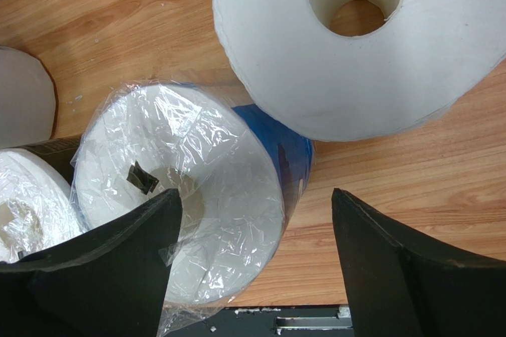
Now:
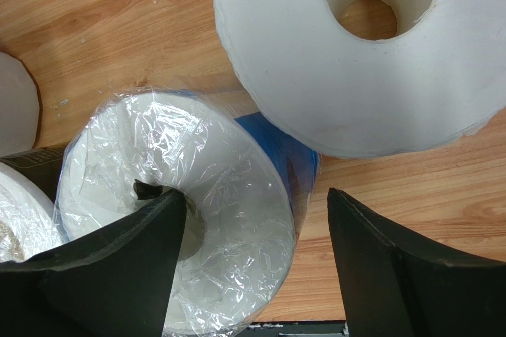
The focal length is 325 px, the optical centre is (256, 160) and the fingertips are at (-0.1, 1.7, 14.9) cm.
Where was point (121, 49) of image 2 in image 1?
[132, 49]
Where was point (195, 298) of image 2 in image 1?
[196, 271]
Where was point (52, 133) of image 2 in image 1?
[67, 127]
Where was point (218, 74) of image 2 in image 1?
[218, 69]
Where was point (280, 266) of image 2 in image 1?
[271, 241]
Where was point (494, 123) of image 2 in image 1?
[477, 116]
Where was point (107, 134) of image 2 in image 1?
[118, 121]
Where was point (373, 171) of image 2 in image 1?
[365, 162]
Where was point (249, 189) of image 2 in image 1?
[244, 174]
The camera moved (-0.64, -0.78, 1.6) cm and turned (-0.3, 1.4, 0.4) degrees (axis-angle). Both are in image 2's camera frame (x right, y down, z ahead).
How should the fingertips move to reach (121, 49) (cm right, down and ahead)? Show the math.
Match in image 1: (132, 49)
Lens distortion: small
Without the rotation = (132, 49) rotated by (0.3, -1.4, -0.4) degrees = (122, 47)
Disparity in y = 47 - 49 = -2 px, too small to triangulate
Depth ≈ 24.0 cm
Right of the camera = (x - centre x) × depth / focal length = (121 - 256) × 24.0 / 325 = -10.0 cm
Down from the camera = (y - centre y) × depth / focal length = (49 - 160) × 24.0 / 325 = -8.2 cm
From the fingertips = (right, down, depth) - fingertips = (-10.0, -8.2, 24.0) - (-0.1, 1.7, 14.9) = (-9.9, -9.9, 9.1) cm
Between the fingers? no
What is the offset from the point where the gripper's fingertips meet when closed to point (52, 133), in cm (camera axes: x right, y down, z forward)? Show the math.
Match in image 1: (67, 127)
Lens distortion: small
Without the rotation = (67, 127) rotated by (0.3, -1.4, -0.4) degrees = (56, 126)
Disparity in y = 126 - 133 = -7 px, too small to triangulate
Depth ≈ 27.8 cm
Right of the camera ≈ -17.6 cm
Down from the camera ≈ -2.4 cm
From the fingertips = (right, down, depth) - fingertips = (-17.6, -2.4, 27.8) - (-0.1, 1.7, 14.9) = (-17.5, -4.1, 12.9) cm
Between the fingers? no
